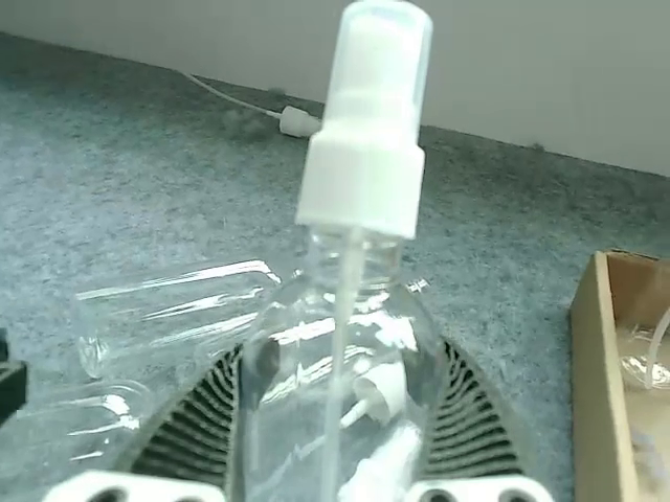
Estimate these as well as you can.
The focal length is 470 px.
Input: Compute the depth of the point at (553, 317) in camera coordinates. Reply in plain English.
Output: Measured from the camera, the point at (553, 317) is 26 cm away.
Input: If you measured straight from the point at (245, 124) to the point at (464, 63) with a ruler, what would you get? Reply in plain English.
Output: The distance separating the point at (245, 124) and the point at (464, 63) is roughly 19 cm.
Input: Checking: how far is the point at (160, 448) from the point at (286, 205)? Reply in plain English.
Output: Going straight from the point at (160, 448) to the point at (286, 205) covers 25 cm.
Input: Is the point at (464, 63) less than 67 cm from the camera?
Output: yes
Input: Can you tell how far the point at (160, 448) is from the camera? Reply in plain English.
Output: The depth at the point at (160, 448) is 8 cm.
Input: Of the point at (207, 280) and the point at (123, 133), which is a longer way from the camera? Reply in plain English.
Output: Out of the point at (207, 280) and the point at (123, 133), the one further from the camera is the point at (123, 133).
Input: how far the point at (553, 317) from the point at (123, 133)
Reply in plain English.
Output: The real-world distance between the point at (553, 317) and the point at (123, 133) is approximately 34 cm.
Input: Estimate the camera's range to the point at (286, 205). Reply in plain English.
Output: The image puts the point at (286, 205) at a depth of 32 cm.
